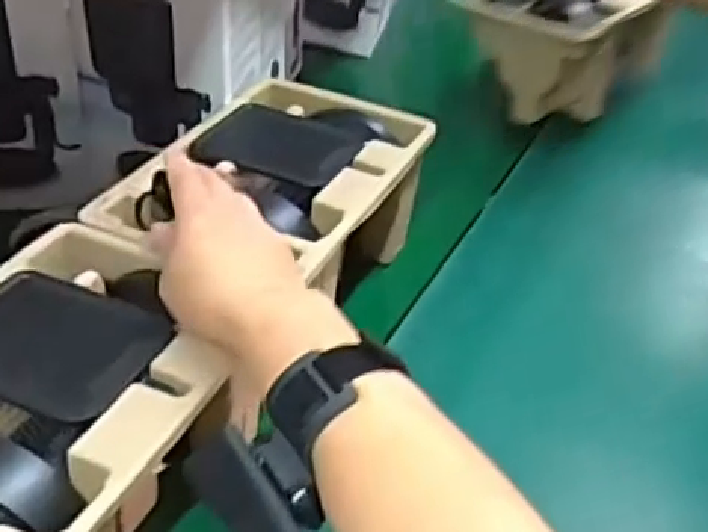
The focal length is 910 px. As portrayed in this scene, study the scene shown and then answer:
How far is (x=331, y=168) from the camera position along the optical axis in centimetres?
62.3

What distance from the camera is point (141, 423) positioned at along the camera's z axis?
42.8 cm

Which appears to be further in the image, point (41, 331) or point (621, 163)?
point (621, 163)

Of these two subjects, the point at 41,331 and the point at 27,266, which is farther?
the point at 27,266

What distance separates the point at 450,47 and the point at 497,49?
46.0 cm

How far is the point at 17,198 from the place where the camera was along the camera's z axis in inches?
28.44

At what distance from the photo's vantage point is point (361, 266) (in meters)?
0.71

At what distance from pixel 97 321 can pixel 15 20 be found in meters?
0.28

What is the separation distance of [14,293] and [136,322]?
0.218 feet

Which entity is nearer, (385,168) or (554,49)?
(385,168)

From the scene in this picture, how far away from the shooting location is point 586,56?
800 mm

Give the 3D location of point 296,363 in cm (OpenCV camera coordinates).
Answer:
(-2.3, 4.1, 38.9)

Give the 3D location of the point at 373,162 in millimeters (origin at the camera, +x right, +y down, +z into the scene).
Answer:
(14, -71, 628)

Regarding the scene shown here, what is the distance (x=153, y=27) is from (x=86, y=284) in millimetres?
233

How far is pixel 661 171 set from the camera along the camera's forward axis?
0.87m

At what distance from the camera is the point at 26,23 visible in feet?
2.15

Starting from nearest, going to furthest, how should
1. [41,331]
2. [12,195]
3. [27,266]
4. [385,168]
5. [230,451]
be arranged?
[230,451] < [41,331] < [27,266] < [385,168] < [12,195]

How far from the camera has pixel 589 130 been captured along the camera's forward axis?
882 mm

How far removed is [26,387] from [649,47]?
28.00 inches

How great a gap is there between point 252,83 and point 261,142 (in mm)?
45

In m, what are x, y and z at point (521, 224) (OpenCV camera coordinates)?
(0.140, -0.035, 0.750)

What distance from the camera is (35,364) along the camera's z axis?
17.88 inches

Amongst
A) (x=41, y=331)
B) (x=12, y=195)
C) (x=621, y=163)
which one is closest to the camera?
(x=41, y=331)
